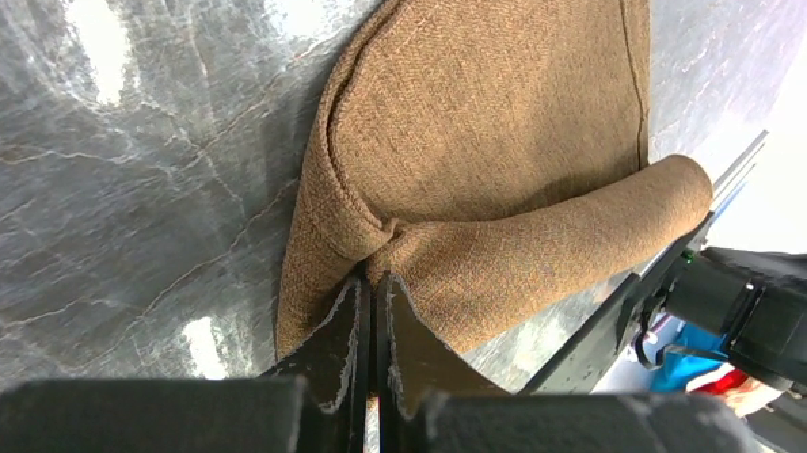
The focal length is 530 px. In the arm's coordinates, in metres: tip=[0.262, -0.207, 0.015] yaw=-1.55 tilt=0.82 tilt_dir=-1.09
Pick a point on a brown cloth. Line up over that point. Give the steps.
Brown cloth: pixel (476, 151)
Spot straight below the gripper: (348, 269)
Error right in the image: about 0.054 m
Error up in the image: about 0.021 m
Image right, in the arm's axes = (cos(yaw), sin(yaw)) = (cos(-1.55), sin(-1.55)) = (0.021, -1.000)
Image up, in the arm's axes = (-sin(yaw), cos(yaw)) = (1.000, 0.021)
Move = error right * image right + error up * image up = 0.054 * (0.021, -1.000) + 0.021 * (1.000, 0.021) = (0.022, -0.054) m
Target = tip + move = (0.262, -0.207) + (0.022, -0.054) = (0.284, -0.261) m
Length of the move = sqrt(0.022^2 + (-0.054)^2) = 0.058 m
Lined up before the move (within 0.02 m)? 0.058 >= 0.02, so no
